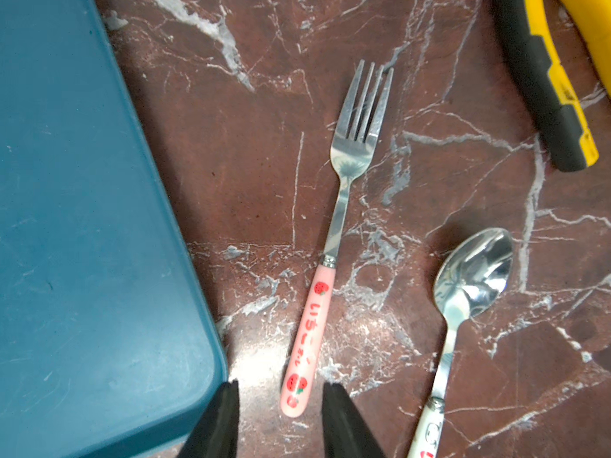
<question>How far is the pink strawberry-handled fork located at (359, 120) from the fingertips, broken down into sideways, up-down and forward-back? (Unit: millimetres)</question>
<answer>43 to the right, 66 up, 109 forward</answer>
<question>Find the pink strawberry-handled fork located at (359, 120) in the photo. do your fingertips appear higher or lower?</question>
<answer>lower</answer>
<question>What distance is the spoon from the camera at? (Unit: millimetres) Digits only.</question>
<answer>154</answer>
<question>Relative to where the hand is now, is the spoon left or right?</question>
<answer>right</answer>
